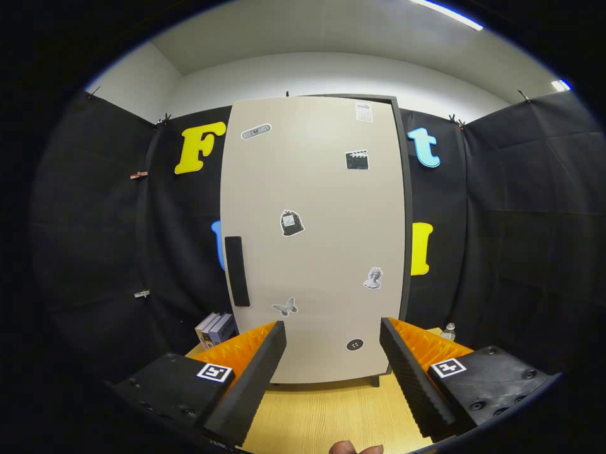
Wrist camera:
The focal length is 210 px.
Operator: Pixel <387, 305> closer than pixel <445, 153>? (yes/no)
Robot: Yes
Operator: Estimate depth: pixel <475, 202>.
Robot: About 35 inches.
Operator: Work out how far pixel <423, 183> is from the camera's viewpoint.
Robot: Depth: 38 inches.
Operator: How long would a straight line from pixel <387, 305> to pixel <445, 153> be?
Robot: Roughly 44 inches.
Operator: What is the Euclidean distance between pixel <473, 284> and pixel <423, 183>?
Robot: It comes to 29 inches.
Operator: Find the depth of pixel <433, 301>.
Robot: Maybe 39 inches.
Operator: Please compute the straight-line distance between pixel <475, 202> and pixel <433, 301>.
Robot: Best guess: 29 inches.
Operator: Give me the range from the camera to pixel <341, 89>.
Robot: The depth is 38 inches.
